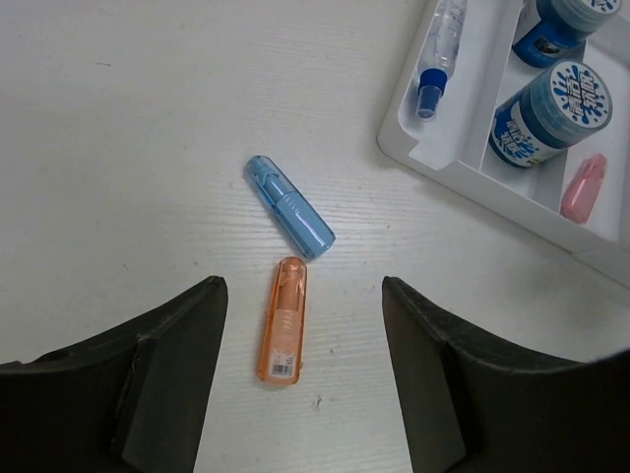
(1) To tow the tray at (433, 148) closer to the centre of the photo, which side of it should the rope be tied to, left or right?
Solution: Left
(2) If you ran np.fliplr on the photo, which side would the tray at (433, 148) appear on, right or left?
Solution: Left
(3) Going to the blue cap at (432, 81) and then back again, does the gripper move leftward first, in the camera's view?
Solution: No
